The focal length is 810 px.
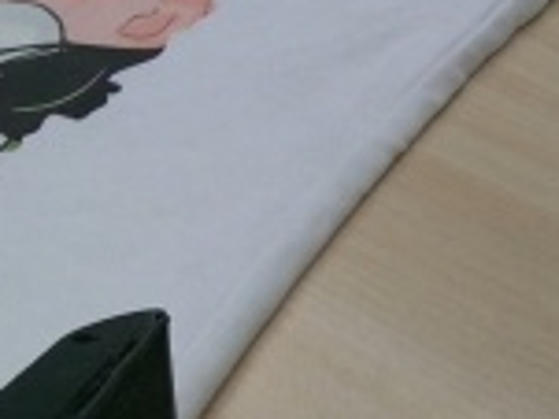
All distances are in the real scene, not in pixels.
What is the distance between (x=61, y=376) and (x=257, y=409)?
0.071m

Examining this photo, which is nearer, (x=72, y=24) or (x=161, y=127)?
(x=161, y=127)

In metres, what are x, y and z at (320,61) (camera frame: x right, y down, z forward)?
(0.011, -0.036, 0.206)

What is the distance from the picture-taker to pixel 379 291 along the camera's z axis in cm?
16.2

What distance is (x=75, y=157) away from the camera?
0.653ft

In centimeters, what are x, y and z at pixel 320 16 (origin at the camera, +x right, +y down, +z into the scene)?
(1.2, -5.0, 21.8)

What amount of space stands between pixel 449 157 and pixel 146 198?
69mm

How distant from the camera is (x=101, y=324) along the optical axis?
97 mm

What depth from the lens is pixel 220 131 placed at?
0.644 ft

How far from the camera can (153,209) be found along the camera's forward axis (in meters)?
0.184

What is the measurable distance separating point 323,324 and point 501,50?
9.1cm

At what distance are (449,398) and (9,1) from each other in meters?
0.173

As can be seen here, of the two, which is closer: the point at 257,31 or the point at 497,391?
the point at 497,391

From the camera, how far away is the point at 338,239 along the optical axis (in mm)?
172

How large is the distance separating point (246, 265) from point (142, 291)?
0.071 feet

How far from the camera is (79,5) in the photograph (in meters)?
0.240

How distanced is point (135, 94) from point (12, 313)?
0.214 ft

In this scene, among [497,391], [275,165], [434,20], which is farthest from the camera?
[434,20]

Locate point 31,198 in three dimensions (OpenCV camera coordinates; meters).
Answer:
(-0.055, -0.002, 0.193)

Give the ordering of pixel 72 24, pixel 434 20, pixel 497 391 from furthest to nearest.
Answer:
pixel 72 24 > pixel 434 20 > pixel 497 391

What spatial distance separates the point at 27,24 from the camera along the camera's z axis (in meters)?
0.237

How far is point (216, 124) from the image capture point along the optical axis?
7.81 inches
